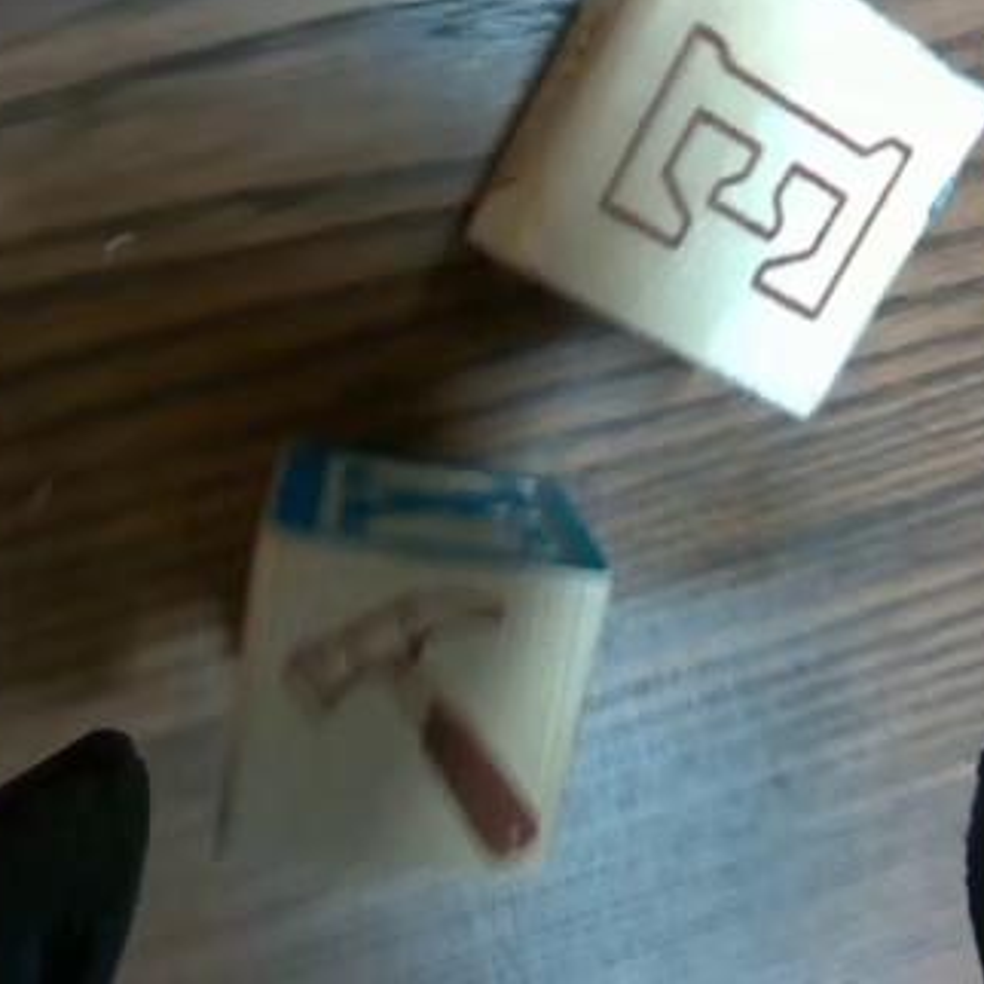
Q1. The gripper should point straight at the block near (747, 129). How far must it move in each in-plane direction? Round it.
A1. right 2 cm; up 6 cm

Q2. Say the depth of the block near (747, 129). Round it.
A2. around 7 cm

